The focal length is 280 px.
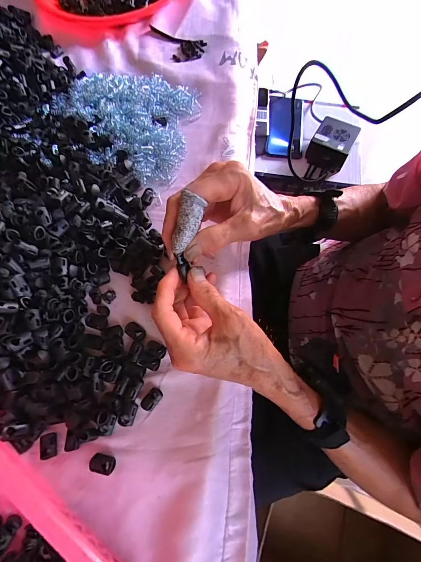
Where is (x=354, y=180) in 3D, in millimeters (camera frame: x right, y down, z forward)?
(279, -194, 534)

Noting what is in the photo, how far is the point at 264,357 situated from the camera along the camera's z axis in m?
0.221

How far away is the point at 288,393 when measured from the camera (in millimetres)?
232

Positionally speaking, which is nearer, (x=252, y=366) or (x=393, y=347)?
(x=252, y=366)

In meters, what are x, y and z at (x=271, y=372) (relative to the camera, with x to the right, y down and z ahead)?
(0.050, 0.075, 0.225)

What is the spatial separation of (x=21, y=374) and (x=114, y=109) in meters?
0.329

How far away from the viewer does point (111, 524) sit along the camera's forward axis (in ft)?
0.761

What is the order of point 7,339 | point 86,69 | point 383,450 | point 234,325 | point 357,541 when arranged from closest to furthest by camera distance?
point 234,325, point 7,339, point 383,450, point 86,69, point 357,541

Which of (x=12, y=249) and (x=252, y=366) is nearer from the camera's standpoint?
(x=252, y=366)

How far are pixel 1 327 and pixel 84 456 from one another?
135mm

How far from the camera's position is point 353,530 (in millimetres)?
627

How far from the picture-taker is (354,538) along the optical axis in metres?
0.615

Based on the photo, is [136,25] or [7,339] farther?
[136,25]

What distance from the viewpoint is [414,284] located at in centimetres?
26.9

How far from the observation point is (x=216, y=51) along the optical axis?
425 millimetres

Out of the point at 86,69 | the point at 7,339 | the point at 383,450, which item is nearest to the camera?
the point at 7,339

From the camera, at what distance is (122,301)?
294 mm

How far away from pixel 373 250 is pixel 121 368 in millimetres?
327

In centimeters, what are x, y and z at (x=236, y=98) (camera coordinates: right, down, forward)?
(3.7, -26.0, 39.4)

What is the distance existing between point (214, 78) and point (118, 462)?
1.603 feet

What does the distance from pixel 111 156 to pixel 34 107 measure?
0.157 meters

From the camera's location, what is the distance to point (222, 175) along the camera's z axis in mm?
225
